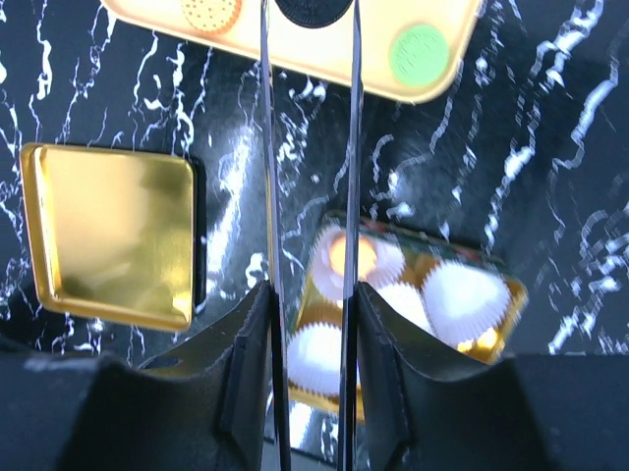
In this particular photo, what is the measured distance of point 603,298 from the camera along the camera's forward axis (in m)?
0.337

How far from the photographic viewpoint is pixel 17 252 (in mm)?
408

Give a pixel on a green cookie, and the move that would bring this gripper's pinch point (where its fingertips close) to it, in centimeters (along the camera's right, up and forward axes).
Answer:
[418, 54], offset (8.0, 16.4, 14.9)

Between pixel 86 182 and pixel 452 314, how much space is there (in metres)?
0.364

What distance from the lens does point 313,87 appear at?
0.325 metres

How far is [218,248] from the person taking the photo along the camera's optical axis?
1.230 feet

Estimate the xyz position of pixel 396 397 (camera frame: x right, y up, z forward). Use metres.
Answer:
(0.014, -0.029, 0.071)

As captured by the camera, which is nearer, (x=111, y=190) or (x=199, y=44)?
(x=199, y=44)

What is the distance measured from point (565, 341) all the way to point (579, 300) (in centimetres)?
4.2

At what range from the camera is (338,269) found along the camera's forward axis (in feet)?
1.126

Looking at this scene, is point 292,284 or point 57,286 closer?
point 292,284

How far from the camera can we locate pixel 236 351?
8.3 centimetres

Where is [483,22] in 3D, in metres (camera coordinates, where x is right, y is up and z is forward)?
(0.128, 0.169, 0.296)

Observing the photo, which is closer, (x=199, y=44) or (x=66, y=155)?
(x=199, y=44)

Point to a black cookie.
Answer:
[313, 11]

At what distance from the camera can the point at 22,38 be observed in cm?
34.8

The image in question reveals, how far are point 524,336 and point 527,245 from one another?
88mm

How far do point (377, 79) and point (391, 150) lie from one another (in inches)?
2.30

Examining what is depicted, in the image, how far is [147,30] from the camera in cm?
33.1
